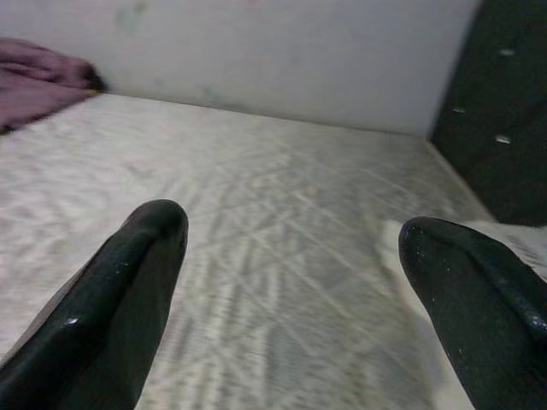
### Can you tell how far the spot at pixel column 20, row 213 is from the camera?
Approximately 64.8 centimetres.

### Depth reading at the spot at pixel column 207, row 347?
I'd say 45.7 centimetres.

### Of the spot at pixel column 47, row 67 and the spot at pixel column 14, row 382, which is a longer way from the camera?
The spot at pixel column 47, row 67 is farther.

